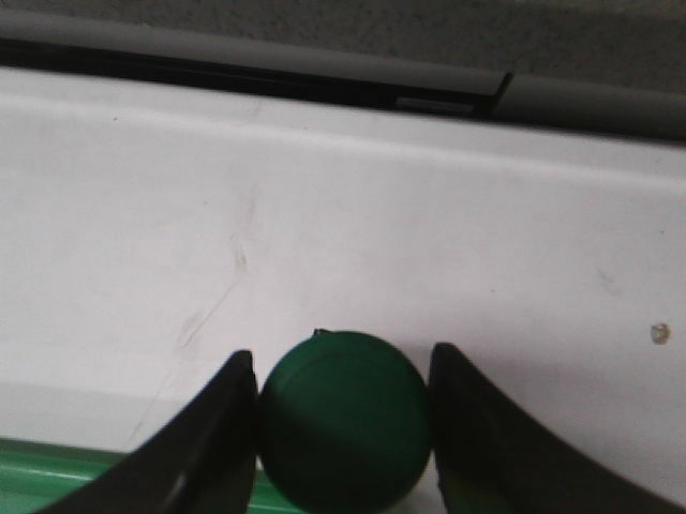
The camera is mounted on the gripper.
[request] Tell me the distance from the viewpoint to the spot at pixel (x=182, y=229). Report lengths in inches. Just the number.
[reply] 9.7
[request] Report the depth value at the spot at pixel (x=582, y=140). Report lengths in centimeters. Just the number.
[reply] 25.3
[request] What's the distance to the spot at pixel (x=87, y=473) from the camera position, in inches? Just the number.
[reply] 7.7
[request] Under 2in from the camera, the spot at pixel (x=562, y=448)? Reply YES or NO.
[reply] NO
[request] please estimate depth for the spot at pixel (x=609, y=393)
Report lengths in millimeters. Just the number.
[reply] 228
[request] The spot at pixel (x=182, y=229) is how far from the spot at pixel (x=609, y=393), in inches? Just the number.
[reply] 8.0
